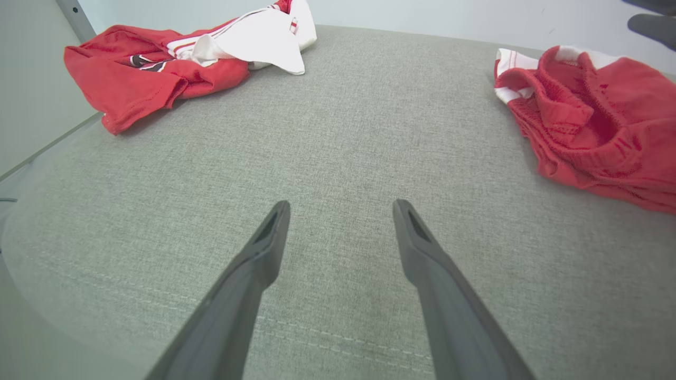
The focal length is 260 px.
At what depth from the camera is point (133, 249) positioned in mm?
166

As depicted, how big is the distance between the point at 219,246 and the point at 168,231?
4.0cm

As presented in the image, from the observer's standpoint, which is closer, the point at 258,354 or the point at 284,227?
the point at 284,227

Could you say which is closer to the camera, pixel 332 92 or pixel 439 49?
pixel 332 92

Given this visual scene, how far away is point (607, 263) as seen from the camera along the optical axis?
0.149 meters

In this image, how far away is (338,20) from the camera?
57.2 cm

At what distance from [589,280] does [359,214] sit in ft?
0.470

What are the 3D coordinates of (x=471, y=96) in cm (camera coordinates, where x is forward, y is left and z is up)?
(23.8, -12.6, 9.9)

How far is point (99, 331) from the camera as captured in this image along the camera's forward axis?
15.1cm

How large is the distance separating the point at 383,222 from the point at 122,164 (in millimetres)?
213

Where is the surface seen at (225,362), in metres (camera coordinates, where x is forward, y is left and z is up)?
(0.059, 0.027, -0.039)

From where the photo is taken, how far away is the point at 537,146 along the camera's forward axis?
184mm

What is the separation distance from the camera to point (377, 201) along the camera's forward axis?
0.573ft

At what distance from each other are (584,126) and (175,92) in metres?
0.335

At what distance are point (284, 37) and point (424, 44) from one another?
0.599ft

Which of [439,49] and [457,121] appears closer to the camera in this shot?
[457,121]

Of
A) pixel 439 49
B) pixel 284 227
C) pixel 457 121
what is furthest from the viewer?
pixel 439 49

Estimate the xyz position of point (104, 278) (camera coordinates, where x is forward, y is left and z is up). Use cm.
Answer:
(16.0, 15.4, -5.1)

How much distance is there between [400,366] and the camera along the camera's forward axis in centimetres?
12.9

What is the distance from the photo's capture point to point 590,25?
0.476 m

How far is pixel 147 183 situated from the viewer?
18.9 cm

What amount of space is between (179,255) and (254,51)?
0.702 feet

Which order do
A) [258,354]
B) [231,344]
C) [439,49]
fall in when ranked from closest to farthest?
1. [231,344]
2. [258,354]
3. [439,49]
